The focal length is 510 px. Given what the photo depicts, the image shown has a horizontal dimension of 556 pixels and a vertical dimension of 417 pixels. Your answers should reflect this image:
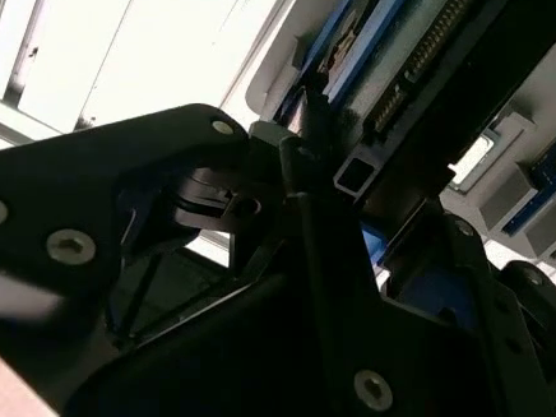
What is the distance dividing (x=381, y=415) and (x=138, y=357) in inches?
1.22

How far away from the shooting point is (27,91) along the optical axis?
28.6cm

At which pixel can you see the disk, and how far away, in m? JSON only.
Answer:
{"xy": [450, 9], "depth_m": 0.103}

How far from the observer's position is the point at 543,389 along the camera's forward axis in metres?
0.08

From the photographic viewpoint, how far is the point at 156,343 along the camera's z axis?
6.8 centimetres

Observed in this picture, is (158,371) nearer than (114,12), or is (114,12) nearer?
(158,371)

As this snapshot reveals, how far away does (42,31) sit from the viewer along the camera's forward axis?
26.5 centimetres

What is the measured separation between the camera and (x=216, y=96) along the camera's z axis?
10.85 inches

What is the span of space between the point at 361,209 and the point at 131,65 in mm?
192

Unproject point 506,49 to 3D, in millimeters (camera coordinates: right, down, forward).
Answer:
(47, -33, 99)

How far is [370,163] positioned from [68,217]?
0.226 ft

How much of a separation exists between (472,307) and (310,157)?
1.90 inches

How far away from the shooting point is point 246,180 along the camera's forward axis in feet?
0.36

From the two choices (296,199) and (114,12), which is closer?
(296,199)

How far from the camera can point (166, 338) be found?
7.0 centimetres

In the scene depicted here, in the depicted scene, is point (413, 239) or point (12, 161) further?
point (413, 239)

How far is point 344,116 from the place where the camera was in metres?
0.14

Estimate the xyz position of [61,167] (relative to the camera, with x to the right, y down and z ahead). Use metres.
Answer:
(-0.034, -0.007, 0.082)
